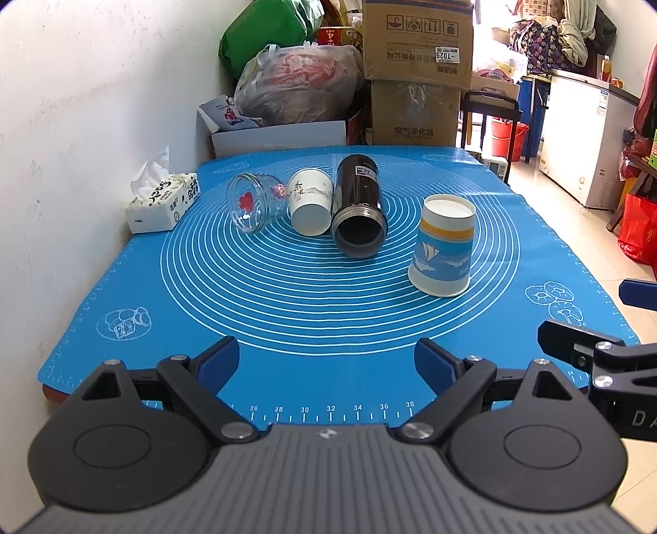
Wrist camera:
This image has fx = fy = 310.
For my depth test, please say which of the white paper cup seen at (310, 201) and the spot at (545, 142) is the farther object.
The farther one is the spot at (545, 142).
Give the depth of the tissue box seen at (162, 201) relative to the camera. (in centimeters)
41.1 cm from the camera.
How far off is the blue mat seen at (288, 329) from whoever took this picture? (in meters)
The blue mat seen at (288, 329) sits about 0.273 m away.
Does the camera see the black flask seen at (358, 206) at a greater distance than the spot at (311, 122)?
No.
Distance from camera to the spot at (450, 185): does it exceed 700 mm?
No.
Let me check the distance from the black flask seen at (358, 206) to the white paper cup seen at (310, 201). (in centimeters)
Roughly 7.1 cm.
